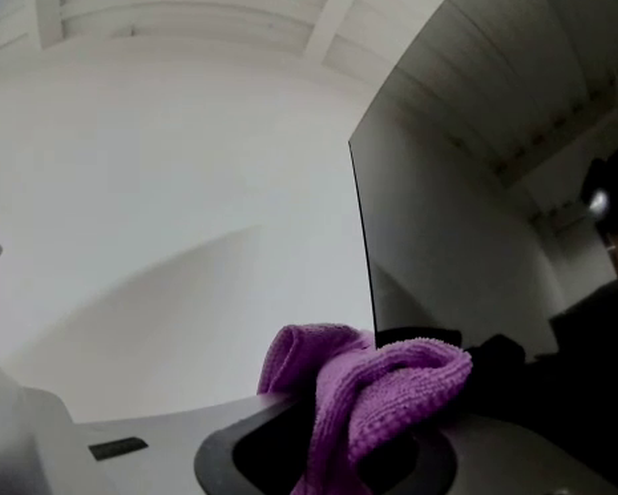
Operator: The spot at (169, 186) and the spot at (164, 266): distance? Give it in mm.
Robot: ~133 mm
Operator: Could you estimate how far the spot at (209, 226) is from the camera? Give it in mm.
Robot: ~262 mm
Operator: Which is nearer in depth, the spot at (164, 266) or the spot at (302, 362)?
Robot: the spot at (302, 362)
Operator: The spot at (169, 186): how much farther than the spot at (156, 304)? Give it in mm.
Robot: ~81 mm
